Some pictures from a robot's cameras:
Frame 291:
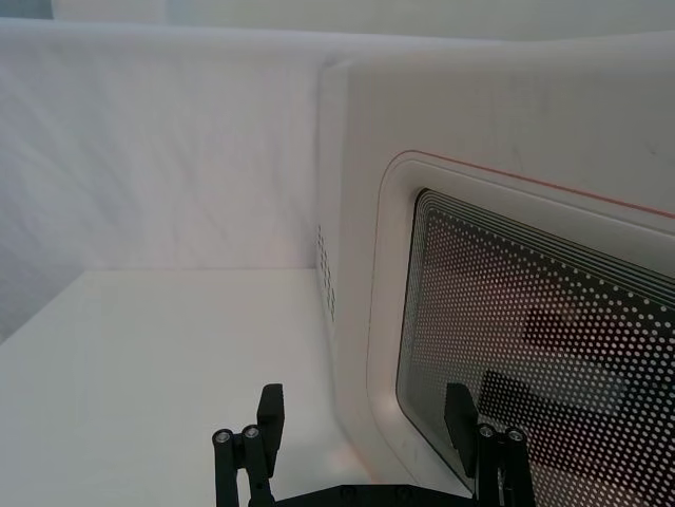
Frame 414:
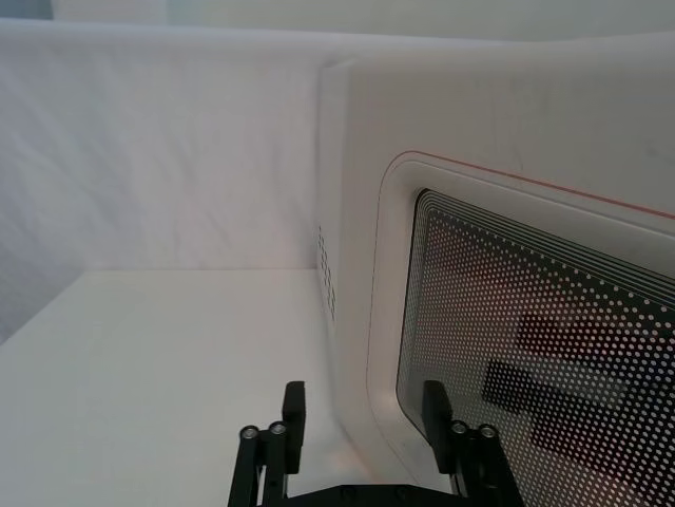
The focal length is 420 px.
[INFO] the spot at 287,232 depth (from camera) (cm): 55
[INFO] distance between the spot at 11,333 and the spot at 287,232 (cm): 41
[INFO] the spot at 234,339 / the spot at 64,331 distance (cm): 17
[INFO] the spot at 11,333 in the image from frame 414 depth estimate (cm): 58
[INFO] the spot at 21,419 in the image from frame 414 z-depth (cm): 31
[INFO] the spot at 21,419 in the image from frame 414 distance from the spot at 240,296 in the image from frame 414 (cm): 23
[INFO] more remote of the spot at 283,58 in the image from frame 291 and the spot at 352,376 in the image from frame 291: spot at 283,58 in the image from frame 291
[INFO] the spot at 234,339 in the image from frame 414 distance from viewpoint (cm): 42
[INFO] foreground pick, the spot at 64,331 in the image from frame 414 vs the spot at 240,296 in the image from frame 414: spot at 64,331 in the image from frame 414
